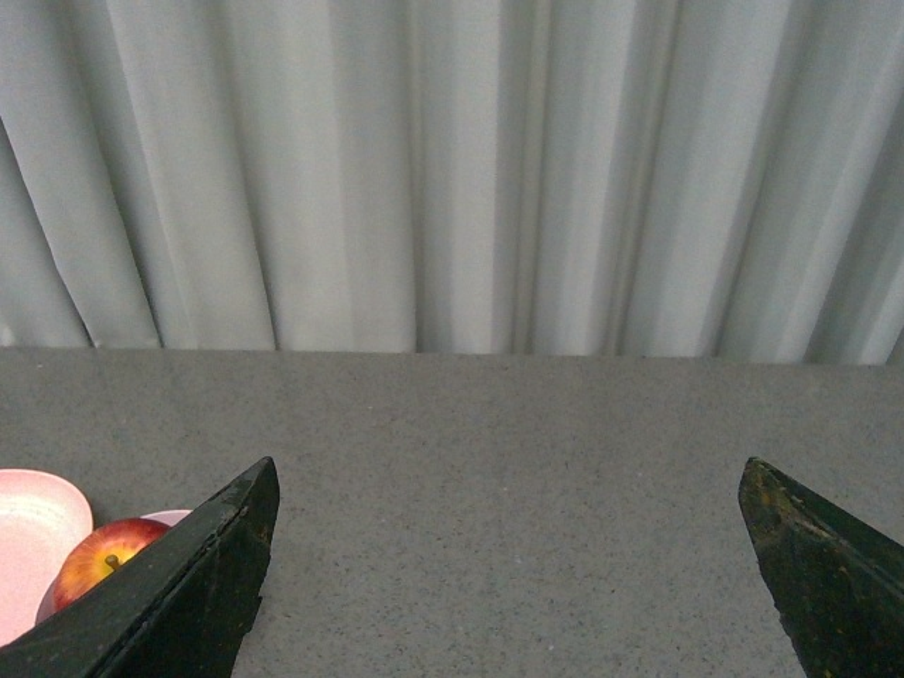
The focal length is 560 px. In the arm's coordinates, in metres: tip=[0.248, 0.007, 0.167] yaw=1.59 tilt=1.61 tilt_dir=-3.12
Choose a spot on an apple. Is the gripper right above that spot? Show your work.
Apple: pixel (103, 551)
Going straight down, the gripper lands: below the image
Offset right in the image ≈ -0.221 m
Offset up in the image ≈ 0.157 m
Image right, in the arm's axes = (cos(yaw), sin(yaw)) = (cos(1.59), sin(1.59)) = (-0.019, 1.000)
Image up, in the arm's axes = (-sin(yaw), cos(yaw)) = (-1.000, -0.019)
Move = offset right × image right + offset up × image up = -0.221 × (-0.019, 1.000) + 0.157 × (-1.000, -0.019) = (-0.153, -0.224) m
Goal = tip + move = (0.248, 0.007) + (-0.153, -0.224) = (0.095, -0.217) m
Distance to move = √((-0.153)² + (-0.224)²) = 0.271 m
Lined up (within 0.02 m)? 0.271 ≥ 0.02, so no
